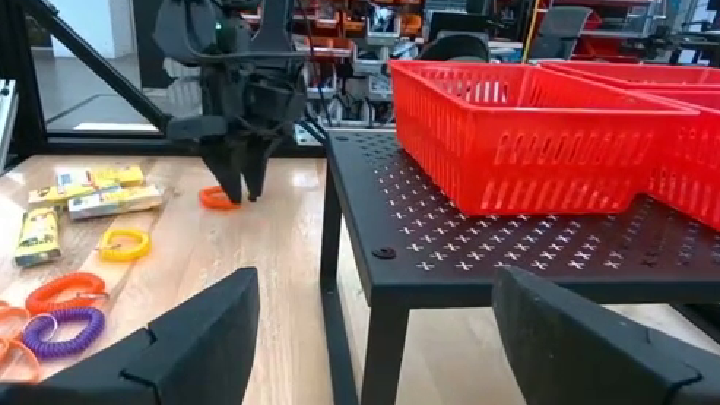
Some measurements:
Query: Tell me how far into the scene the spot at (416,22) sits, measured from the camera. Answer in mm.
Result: About 2302 mm
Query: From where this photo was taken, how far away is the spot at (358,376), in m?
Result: About 0.319 m
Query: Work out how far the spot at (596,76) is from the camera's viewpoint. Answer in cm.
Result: About 35.8 cm
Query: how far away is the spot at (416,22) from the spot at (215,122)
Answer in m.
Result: About 2.034 m
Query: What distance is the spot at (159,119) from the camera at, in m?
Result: About 0.686 m
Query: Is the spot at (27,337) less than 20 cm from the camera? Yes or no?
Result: No
